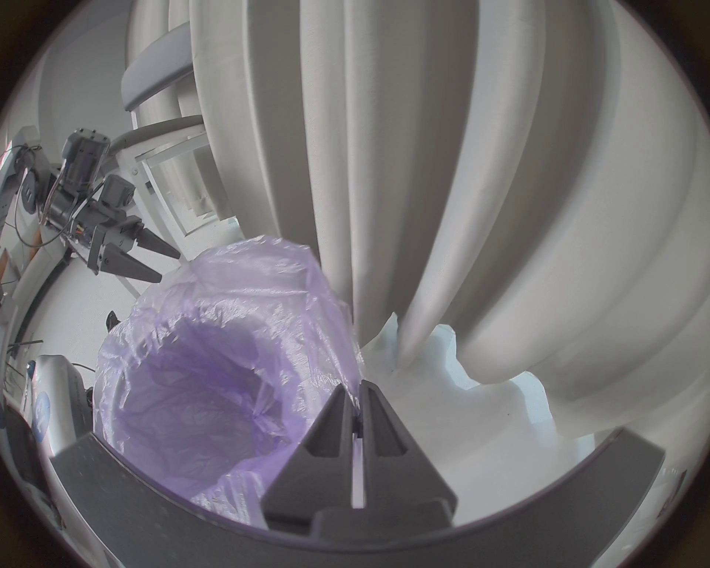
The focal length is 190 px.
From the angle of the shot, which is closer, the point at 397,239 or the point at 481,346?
the point at 397,239

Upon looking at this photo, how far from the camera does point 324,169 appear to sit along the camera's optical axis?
162mm

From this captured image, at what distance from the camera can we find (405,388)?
0.340 metres

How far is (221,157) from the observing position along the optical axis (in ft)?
0.953

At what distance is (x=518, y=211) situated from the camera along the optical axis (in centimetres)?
18.0

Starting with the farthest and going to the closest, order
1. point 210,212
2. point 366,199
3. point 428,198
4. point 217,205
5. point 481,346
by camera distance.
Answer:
1. point 210,212
2. point 217,205
3. point 481,346
4. point 428,198
5. point 366,199

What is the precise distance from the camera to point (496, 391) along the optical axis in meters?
0.314

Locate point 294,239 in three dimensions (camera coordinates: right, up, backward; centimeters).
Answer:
(-9.7, 7.4, -29.9)

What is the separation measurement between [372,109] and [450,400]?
441mm

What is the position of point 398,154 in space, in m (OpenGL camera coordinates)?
(0.036, 0.106, -0.135)

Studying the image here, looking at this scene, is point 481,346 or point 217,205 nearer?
point 481,346

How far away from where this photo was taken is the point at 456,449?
0.252m

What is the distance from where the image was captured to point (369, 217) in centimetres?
16.5

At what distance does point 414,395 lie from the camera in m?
0.328

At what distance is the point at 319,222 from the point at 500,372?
0.356 metres

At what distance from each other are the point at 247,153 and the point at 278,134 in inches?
6.83

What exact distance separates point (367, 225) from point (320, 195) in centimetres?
6.2

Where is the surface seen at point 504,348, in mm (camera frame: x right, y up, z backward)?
(217, -91, -227)

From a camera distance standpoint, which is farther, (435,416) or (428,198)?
(435,416)

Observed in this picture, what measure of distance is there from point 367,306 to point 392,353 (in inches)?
6.77

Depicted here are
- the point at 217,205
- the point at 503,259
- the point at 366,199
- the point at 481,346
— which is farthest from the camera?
the point at 217,205

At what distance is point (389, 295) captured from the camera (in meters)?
0.297

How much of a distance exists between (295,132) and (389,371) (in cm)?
42.3
